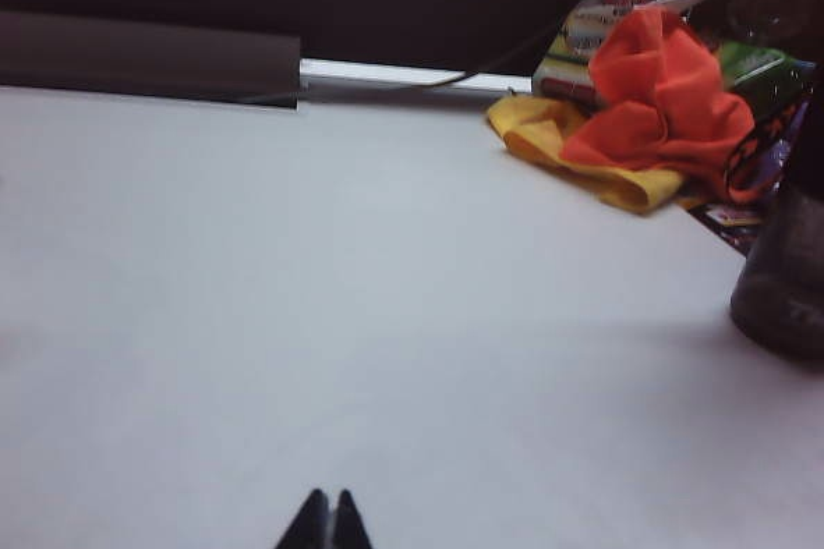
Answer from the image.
Please estimate the fingertips' distance from the bottle @ (778, 293). [metres] A rough figure will do. Number only.
0.38

